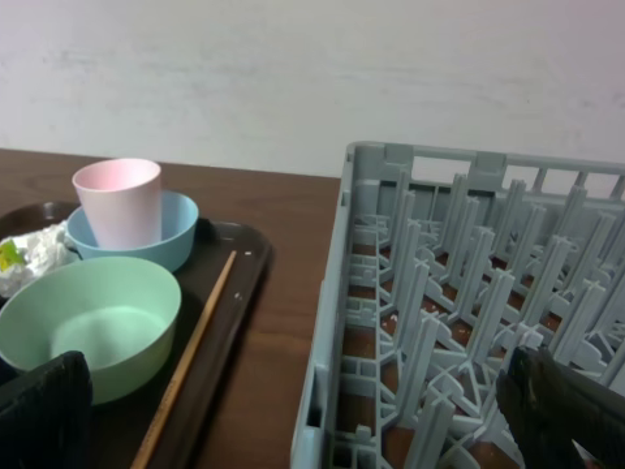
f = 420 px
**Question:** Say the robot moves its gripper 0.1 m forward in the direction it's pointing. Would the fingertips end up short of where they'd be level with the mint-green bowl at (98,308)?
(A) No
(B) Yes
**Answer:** B

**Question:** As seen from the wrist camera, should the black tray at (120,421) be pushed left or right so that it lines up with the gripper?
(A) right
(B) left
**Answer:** A

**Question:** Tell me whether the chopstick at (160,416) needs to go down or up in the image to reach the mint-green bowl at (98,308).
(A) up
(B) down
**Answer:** A

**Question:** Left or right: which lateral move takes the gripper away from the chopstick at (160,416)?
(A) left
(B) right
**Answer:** B

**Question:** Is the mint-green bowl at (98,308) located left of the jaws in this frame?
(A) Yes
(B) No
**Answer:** A

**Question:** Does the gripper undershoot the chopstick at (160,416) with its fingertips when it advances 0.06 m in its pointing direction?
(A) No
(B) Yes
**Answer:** B

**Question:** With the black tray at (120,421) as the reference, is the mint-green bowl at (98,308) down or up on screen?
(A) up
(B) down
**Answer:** A

